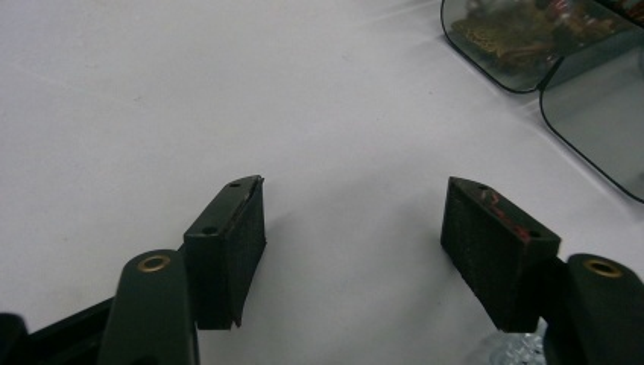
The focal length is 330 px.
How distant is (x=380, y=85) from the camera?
20.5 cm

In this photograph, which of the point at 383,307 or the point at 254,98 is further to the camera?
the point at 254,98

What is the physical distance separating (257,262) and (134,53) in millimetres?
172

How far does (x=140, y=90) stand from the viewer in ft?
0.610

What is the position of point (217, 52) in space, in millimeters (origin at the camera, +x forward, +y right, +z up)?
(211, -67, 83)

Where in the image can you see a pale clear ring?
(511,350)

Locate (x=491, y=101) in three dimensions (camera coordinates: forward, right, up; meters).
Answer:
(0.205, 0.106, 0.051)

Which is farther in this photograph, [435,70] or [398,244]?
[435,70]

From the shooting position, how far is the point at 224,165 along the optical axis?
0.162 meters

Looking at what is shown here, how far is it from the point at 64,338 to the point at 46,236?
0.327ft

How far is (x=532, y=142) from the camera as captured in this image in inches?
7.43

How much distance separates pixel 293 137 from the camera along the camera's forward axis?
0.176 m

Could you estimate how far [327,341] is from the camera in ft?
0.399

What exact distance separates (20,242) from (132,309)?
0.393 ft

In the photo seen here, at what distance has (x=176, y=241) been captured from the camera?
0.136m

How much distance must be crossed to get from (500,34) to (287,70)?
0.138m

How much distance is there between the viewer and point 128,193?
0.490ft
